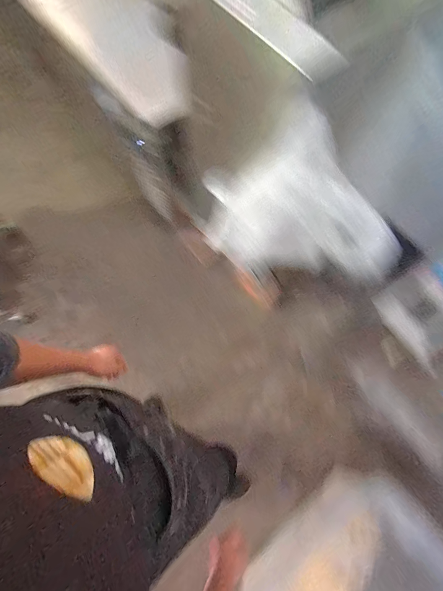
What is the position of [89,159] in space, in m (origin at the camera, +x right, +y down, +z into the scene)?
(-0.751, -0.773, 1.652)

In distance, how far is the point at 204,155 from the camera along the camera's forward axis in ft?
4.754

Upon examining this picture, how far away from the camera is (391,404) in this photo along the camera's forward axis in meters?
1.262

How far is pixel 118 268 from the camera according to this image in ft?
5.973

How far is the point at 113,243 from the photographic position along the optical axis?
5.910ft

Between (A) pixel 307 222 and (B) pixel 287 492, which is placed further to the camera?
(B) pixel 287 492

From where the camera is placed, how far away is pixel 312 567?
1.220 metres

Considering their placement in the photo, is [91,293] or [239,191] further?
[91,293]

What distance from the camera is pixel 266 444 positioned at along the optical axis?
163.7 cm

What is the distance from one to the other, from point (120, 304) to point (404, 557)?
72.48 inches

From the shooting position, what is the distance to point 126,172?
1.611 metres

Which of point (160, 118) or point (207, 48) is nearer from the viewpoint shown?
point (207, 48)

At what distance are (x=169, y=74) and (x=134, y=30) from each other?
6.98 inches

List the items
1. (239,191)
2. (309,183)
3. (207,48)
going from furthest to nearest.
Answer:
1. (207,48)
2. (239,191)
3. (309,183)

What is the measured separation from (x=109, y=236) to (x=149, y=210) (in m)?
0.309

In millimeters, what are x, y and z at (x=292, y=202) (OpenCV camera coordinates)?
(177, -231, 720)

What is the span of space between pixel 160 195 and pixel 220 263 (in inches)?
20.08

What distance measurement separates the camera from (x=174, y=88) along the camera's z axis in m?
1.225

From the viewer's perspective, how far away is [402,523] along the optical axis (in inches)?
51.05

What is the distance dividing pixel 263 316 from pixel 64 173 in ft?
4.706

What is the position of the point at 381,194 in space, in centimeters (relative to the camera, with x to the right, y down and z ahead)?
(51.1, -32.1, 92.5)

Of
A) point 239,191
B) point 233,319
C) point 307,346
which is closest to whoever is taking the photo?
point 239,191

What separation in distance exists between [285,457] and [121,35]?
2017mm
